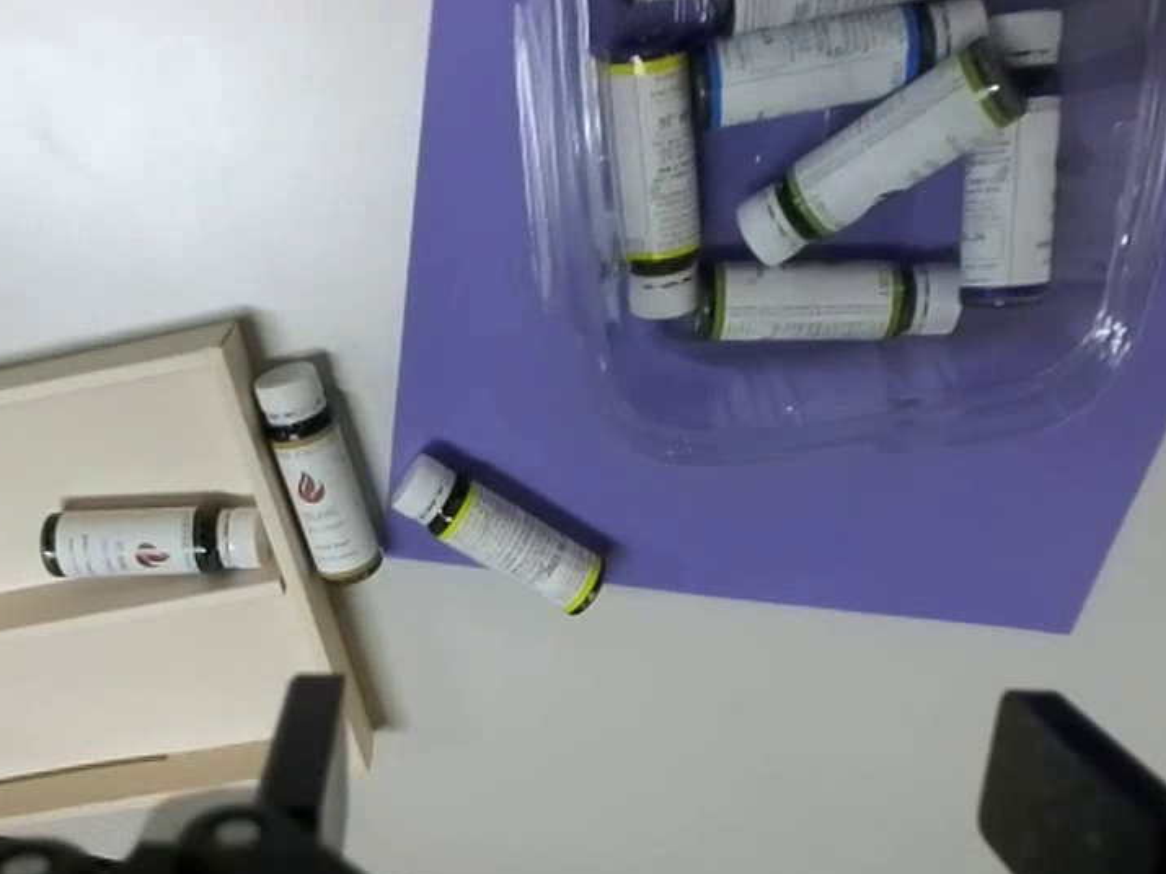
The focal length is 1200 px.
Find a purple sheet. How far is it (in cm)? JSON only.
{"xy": [961, 532], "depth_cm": 42.7}
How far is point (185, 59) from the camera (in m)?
0.355
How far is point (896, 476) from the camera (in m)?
0.416
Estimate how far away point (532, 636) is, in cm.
46.1
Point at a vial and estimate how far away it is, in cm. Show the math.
Position in the image: (468, 516)
Edges: (401, 478), (597, 592)
Size in pixels = sqrt((597 - 401)^2 + (592 - 478)^2) = 227 px
Actual size ≈ 8.0 cm
Distance from the camera = focal length * actual size / size in pixels = 1200 * 8.0 / 227 = 42.3 cm
